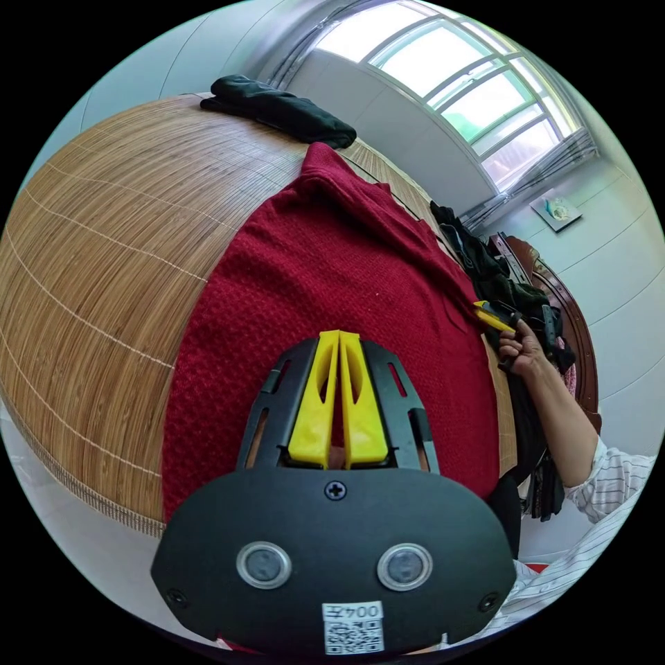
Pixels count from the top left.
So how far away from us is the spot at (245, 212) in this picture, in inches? 6.7 in
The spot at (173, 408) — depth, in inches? 3.1 in
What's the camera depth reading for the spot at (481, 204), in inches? 59.6 in
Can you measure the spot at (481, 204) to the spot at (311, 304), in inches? 102.0 in
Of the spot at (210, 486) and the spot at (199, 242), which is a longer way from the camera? the spot at (199, 242)
